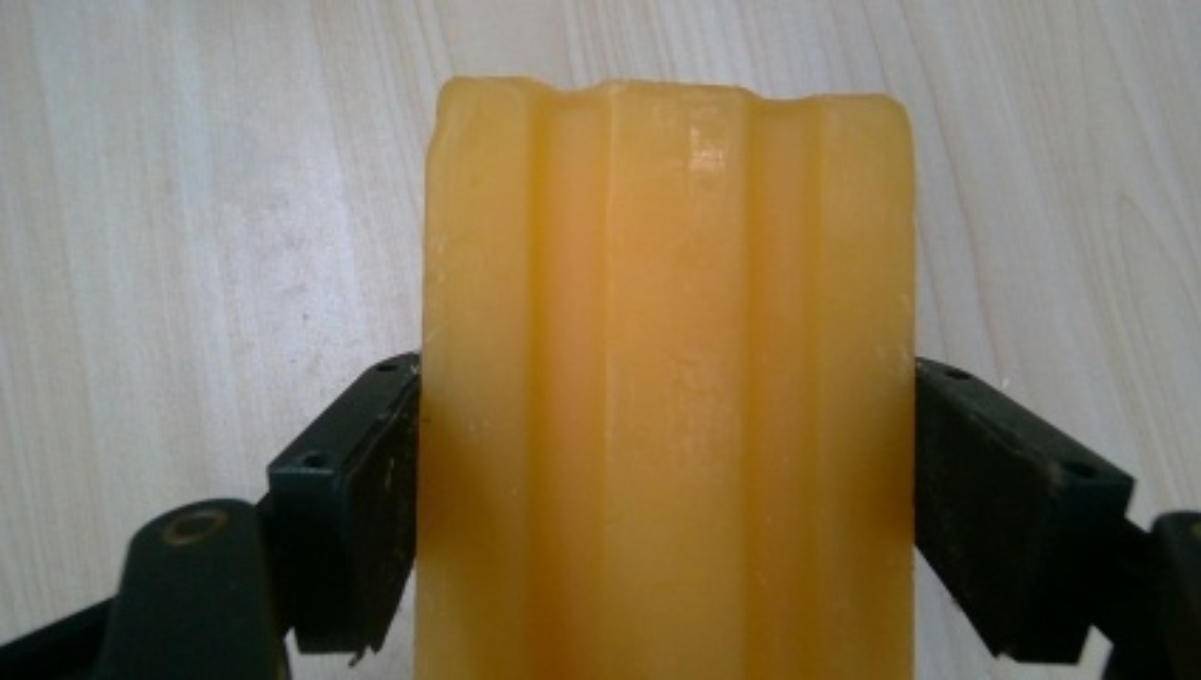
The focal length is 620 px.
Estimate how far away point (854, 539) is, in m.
0.080
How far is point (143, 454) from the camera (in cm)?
17.3
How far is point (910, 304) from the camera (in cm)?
8.4
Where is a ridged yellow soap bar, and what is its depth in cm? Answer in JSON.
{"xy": [667, 352], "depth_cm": 8.1}
